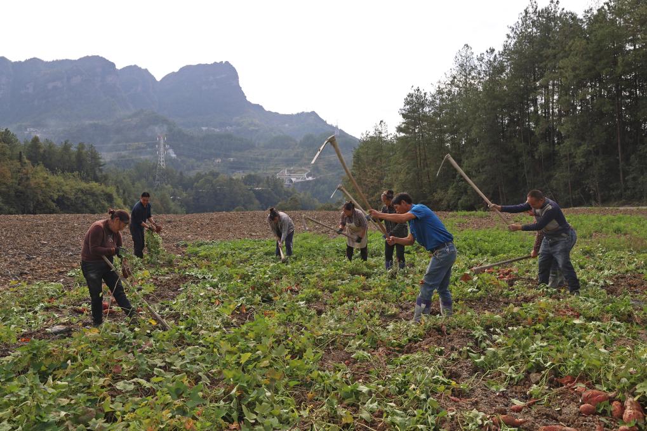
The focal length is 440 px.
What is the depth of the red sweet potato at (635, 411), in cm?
359.7
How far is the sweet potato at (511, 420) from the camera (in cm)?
371.1
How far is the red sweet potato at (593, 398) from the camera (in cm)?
393.4
